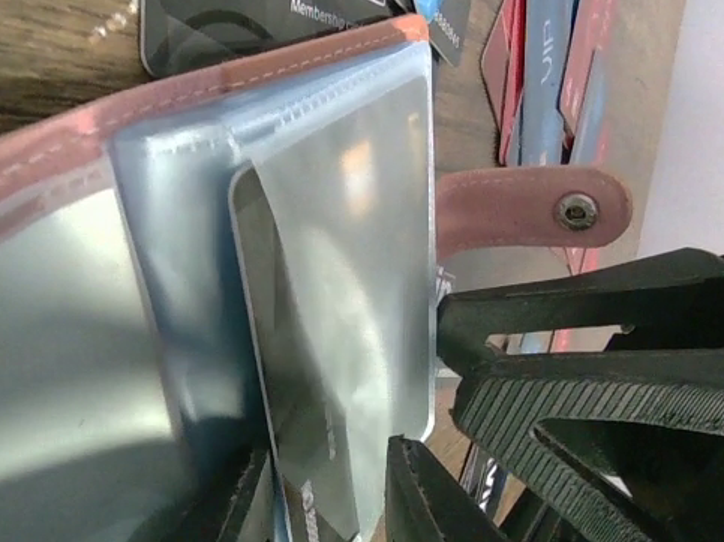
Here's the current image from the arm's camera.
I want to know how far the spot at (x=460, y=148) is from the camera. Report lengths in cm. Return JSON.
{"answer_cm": 16.4}

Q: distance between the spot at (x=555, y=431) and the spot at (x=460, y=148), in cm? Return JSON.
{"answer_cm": 7.9}

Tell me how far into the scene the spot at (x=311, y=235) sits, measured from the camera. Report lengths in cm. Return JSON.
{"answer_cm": 8.1}

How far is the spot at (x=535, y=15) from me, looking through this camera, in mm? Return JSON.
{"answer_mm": 188}

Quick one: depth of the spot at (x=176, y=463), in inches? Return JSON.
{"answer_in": 2.8}

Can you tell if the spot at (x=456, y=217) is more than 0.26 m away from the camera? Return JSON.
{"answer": false}

